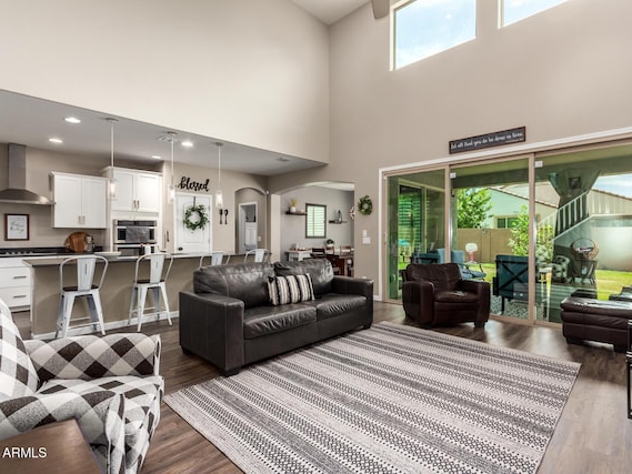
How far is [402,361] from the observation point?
3.15m

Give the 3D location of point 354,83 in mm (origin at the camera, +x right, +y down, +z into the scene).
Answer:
(750, -2946, 6473)

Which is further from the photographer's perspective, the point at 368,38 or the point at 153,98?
the point at 368,38

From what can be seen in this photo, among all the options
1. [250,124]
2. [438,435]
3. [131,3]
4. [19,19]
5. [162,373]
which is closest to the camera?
[438,435]

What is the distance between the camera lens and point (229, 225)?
26.4 feet

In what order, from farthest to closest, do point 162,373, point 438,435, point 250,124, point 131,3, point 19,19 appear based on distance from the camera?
point 250,124 → point 131,3 → point 19,19 → point 162,373 → point 438,435

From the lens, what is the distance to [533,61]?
438cm

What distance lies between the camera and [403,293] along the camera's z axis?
4.61 meters

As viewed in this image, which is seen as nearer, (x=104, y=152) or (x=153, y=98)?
(x=153, y=98)

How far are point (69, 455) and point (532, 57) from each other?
18.8ft

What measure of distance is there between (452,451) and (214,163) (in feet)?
22.0

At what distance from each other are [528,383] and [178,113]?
5102mm

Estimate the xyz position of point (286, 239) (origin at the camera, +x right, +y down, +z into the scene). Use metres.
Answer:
(-0.83, 0.06, 9.40)

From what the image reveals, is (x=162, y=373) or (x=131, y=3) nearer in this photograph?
(x=162, y=373)

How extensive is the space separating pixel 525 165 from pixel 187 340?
15.6ft

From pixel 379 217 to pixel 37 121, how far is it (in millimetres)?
5185

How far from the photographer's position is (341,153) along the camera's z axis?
6725mm

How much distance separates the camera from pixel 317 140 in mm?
6720

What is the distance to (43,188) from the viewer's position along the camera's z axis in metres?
6.06

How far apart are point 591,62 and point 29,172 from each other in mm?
8500

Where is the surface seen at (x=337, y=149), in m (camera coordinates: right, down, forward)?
(0.43, -1.77, 6.80)

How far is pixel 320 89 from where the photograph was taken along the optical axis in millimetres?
6820

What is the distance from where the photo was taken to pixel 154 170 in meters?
7.26
